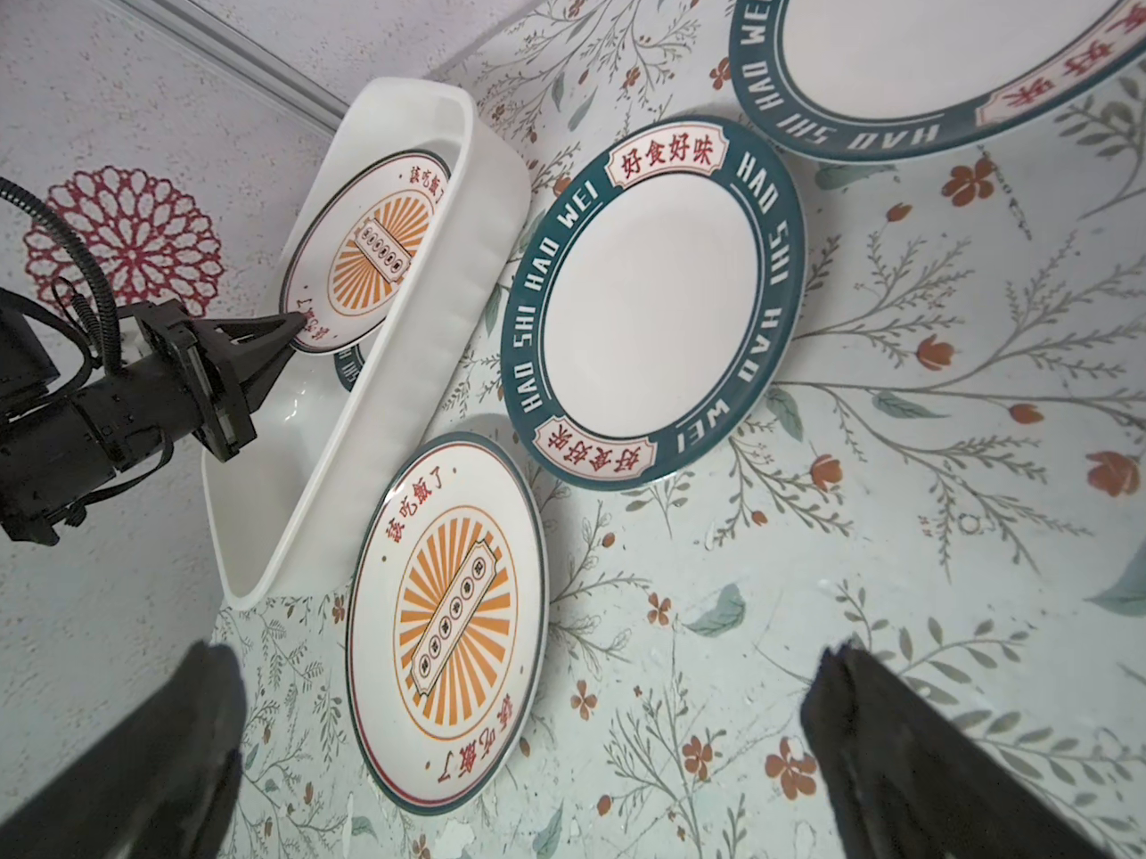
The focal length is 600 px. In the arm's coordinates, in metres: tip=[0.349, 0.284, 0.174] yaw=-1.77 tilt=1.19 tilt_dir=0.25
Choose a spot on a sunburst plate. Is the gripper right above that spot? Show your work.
Sunburst plate: pixel (444, 618)
Where the gripper would land: (893, 695)
Offset right in the image ≈ -0.223 m
Offset up in the image ≈ 0.040 m
Image right, in the arm's axes = (cos(yaw), sin(yaw)) = (cos(-1.77), sin(-1.77)) = (-0.198, -0.980)
Image up, in the arm's axes = (-sin(yaw), cos(yaw)) = (0.980, -0.198)
Move = offset right × image right + offset up × image up = -0.223 × (-0.198, -0.980) + 0.040 × (0.980, -0.198) = (0.083, 0.211) m
Goal = tip + move = (0.349, 0.284) + (0.083, 0.211) = (0.432, 0.495) m
Distance to move = √(0.083² + 0.211²) = 0.227 m
Lined up (within 0.02 m)? 0.227 ≥ 0.02, so no
